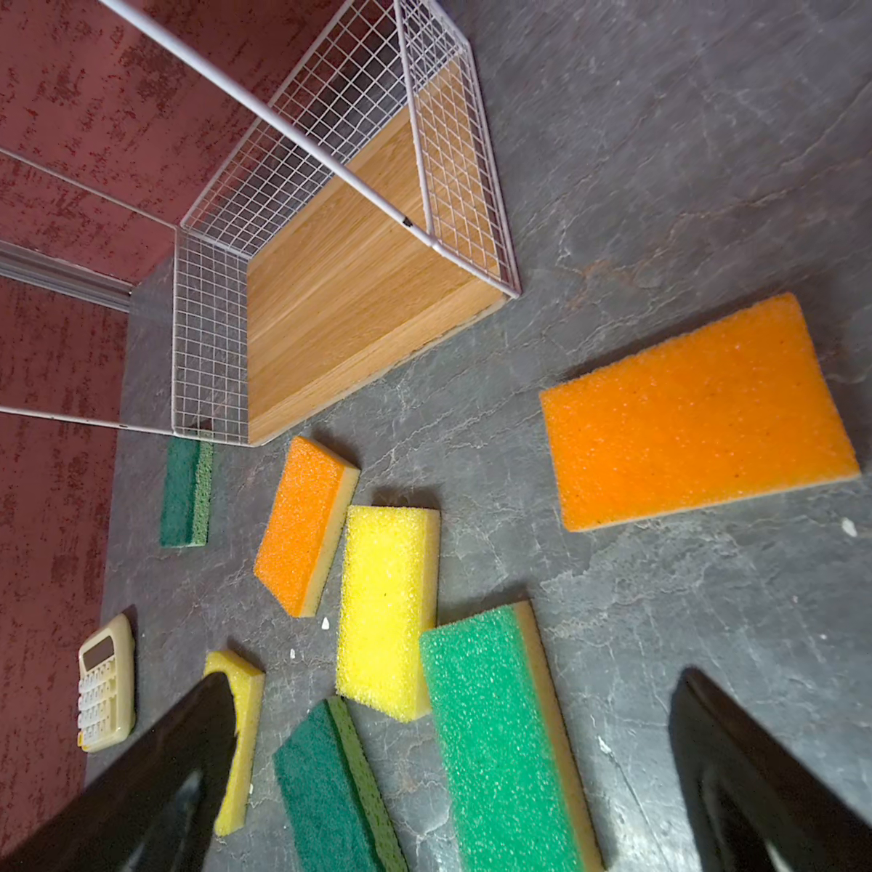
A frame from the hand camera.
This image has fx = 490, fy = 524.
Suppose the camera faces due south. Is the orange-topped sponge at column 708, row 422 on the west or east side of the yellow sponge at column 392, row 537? West
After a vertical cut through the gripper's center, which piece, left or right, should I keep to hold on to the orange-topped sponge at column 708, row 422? Right
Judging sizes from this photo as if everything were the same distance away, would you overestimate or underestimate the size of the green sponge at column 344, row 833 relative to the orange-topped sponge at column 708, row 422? Underestimate
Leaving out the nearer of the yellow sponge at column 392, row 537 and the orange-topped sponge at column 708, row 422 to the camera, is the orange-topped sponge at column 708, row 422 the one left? No
